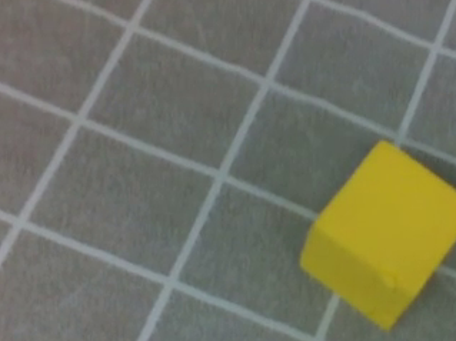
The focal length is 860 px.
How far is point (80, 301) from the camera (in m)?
0.248
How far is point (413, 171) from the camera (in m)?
0.240
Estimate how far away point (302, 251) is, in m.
0.264
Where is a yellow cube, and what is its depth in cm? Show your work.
Position in the image: (388, 233)
Edges: (339, 295), (430, 170)
Span in pixels = sqrt((430 - 339)^2 + (295 - 170)^2) = 155 px
Real span ≈ 4.5 cm
Depth = focal length * real span / span in pixels = 860 * 4.5 / 155 = 25.0 cm
